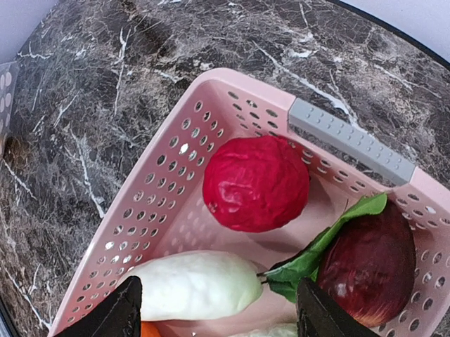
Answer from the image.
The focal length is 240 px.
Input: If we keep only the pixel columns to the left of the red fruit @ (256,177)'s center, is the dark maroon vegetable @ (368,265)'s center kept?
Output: no
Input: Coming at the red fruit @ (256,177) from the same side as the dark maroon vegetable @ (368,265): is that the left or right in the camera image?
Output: right
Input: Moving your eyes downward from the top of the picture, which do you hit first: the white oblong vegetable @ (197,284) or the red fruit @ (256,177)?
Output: the red fruit
